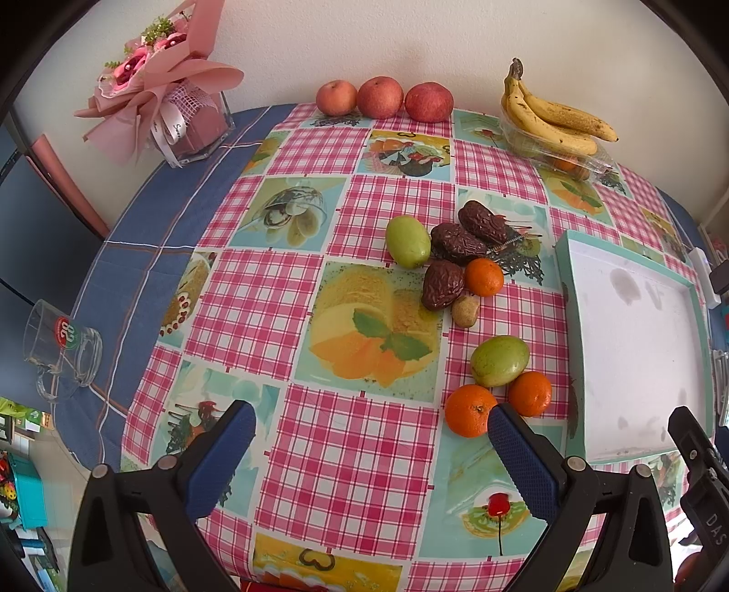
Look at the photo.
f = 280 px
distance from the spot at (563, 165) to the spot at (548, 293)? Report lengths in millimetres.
About 241 mm apart.

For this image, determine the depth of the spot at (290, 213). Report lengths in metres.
Approximately 0.287 m.

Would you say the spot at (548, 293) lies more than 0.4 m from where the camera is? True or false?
False

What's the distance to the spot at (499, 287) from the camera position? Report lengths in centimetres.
About 21.7 cm from the camera.

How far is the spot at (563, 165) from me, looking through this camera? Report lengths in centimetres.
29.3 cm.

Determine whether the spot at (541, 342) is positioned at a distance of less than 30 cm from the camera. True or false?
True

